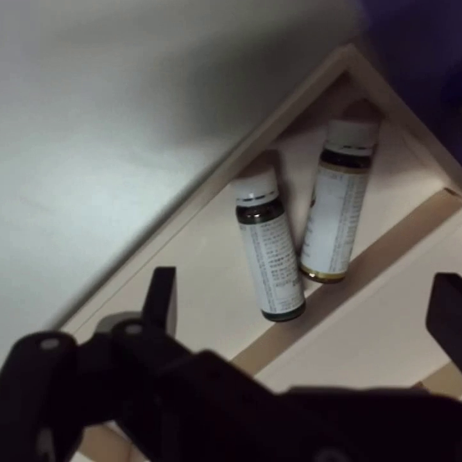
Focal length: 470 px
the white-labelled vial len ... 73mm
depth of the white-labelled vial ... 223mm
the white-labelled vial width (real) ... 23mm
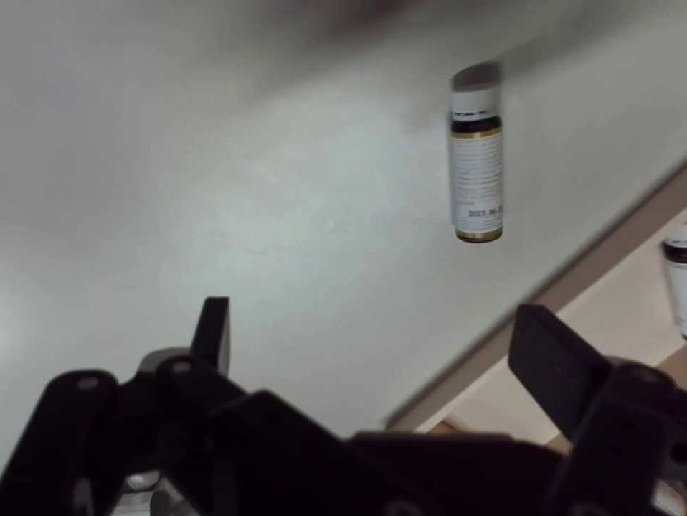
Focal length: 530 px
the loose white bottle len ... 90mm
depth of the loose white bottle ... 271mm
